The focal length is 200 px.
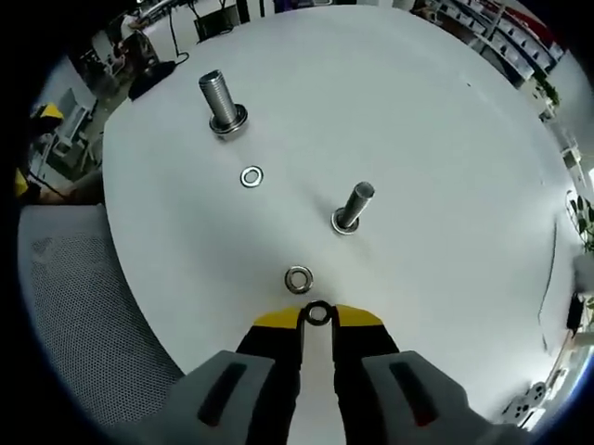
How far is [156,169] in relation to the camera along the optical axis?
155mm

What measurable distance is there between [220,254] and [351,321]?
0.104 m

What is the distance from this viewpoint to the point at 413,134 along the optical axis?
0.166 m

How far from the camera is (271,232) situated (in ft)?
0.458

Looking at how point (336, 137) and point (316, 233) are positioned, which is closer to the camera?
point (316, 233)

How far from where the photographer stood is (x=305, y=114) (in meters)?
0.169

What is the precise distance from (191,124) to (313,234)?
7.09 inches

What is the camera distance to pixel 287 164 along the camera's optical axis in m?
0.154

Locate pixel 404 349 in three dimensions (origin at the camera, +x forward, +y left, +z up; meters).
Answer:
(0.117, -0.073, -0.101)

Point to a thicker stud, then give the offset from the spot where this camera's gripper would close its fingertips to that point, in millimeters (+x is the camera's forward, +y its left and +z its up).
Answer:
(221,104), offset (-4, 82, 149)

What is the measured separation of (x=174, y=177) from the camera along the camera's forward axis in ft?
0.497

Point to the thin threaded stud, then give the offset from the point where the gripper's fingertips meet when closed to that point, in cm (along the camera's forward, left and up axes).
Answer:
(351, 206), offset (-2.8, -1.0, 6.3)

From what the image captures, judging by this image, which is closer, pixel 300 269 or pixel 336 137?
pixel 300 269

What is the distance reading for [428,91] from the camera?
191 millimetres

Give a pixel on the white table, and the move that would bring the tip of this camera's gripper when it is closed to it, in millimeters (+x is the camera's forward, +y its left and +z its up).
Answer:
(445, 185), offset (25, -117, 89)

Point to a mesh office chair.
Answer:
(83,315)

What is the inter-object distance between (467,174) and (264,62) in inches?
11.41

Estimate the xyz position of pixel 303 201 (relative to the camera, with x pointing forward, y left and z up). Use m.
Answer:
(0.146, 0.005, 0.015)

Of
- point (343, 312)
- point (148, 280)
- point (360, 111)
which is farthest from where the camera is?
point (360, 111)

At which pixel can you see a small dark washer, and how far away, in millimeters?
[317,312], 125 millimeters

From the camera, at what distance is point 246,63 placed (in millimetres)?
199

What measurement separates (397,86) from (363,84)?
0.164ft
